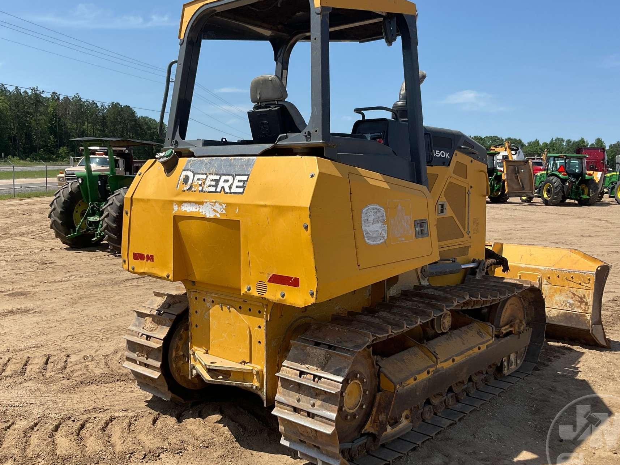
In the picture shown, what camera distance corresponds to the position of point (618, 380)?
5.57 metres

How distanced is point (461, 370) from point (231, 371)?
77.1 inches

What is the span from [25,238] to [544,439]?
42.9 feet

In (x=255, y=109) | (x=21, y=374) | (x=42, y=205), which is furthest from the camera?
(x=42, y=205)

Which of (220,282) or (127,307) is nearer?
(220,282)

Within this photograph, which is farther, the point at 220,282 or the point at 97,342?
the point at 97,342

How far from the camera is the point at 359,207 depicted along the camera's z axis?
11.3 ft

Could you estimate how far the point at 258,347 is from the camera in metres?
3.78

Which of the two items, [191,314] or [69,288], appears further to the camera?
[69,288]

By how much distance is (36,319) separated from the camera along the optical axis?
712cm

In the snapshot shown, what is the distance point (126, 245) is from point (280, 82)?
5.73 feet

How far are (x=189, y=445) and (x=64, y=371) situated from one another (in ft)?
6.70

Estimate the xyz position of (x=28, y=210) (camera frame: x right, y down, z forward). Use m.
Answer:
(-9.83, -0.78, 18.84)

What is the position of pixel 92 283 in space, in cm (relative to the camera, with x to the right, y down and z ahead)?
(-373, 87, 928)

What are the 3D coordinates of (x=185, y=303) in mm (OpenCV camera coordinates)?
(-1024, 588, 4495)

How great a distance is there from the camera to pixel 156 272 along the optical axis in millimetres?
4033

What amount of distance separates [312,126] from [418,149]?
1.24m

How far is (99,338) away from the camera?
6388 millimetres

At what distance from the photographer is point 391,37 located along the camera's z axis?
13.4ft

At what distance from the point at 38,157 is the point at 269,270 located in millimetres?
75991

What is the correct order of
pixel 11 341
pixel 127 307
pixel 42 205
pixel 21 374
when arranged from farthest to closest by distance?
1. pixel 42 205
2. pixel 127 307
3. pixel 11 341
4. pixel 21 374

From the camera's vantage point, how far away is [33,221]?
16.4 m

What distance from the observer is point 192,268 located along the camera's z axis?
3.92m
